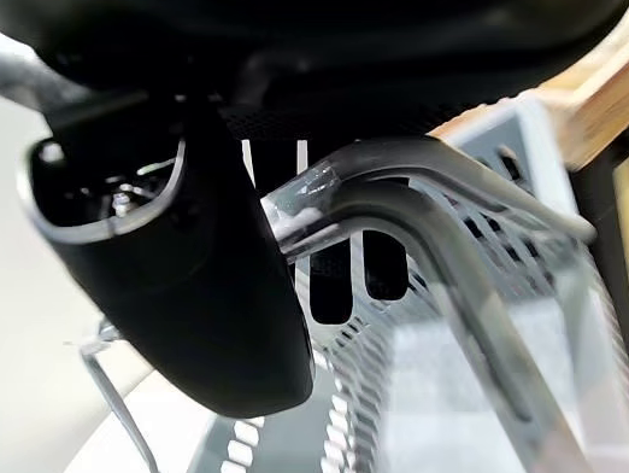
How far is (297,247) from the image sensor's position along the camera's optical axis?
0.093 metres

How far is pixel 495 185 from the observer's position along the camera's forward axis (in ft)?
0.370

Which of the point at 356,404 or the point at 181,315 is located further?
the point at 356,404

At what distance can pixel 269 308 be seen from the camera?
0.069 meters

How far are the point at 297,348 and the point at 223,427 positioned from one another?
23.0cm

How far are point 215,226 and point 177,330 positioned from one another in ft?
0.067

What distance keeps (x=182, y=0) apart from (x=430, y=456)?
38.9 cm

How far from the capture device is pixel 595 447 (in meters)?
0.188

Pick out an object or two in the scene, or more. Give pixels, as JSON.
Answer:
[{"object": "handle", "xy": [401, 191]}]

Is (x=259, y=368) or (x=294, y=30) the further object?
(x=259, y=368)

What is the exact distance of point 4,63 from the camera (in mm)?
51

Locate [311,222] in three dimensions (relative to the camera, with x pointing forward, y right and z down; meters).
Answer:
(0.088, -0.001, -0.003)

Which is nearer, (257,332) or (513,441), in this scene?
(257,332)

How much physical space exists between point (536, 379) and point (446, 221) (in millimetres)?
56

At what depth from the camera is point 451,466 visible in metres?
0.321

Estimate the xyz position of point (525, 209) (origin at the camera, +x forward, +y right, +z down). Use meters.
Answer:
(0.143, 0.081, -0.010)

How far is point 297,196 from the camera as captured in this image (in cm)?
8.6

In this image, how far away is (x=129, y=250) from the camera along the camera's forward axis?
0.051 m
